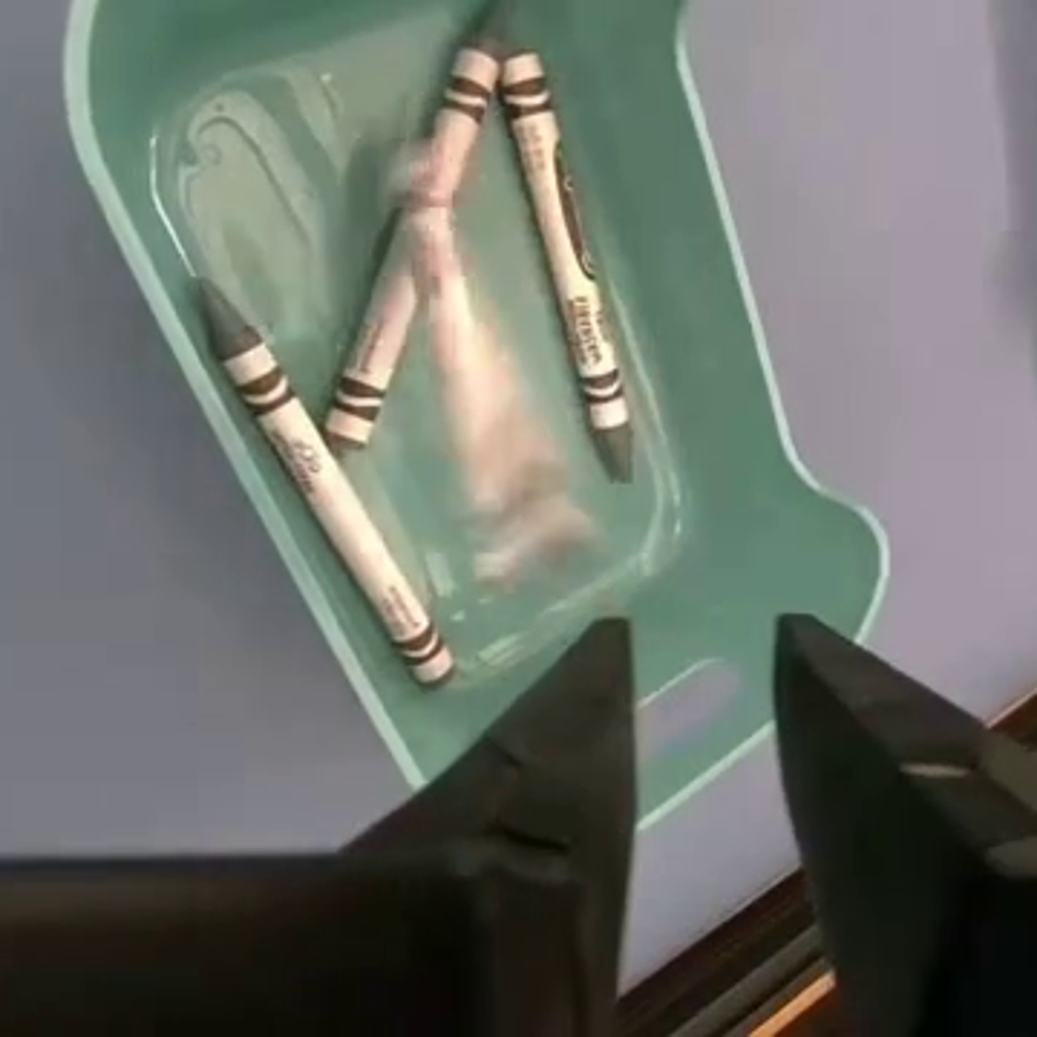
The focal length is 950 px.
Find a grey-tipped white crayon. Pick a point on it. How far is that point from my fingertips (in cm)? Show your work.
Where the fingertips would meet: pixel (703, 679), depth ~ 10.9 cm
Grey-tipped white crayon: pixel (240, 344), depth ~ 16.9 cm
Ahead = object depth - fingertip depth = 16.9 - 10.9 = 6.0 cm
Right of the fingertips ~ -7.7 cm
Down from the fingertips ~ -4.9 cm
Straight-line distance = sqrt(ahead**2 + right**2 + down**2) = sqrt(6.0**2 + (-7.7)**2 + (-4.9)**2) = 10.9 cm
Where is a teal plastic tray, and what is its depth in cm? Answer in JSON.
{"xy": [252, 102], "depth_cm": 16.8}
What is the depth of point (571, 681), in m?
0.09
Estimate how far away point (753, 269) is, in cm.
23.5
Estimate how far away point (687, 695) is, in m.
0.20
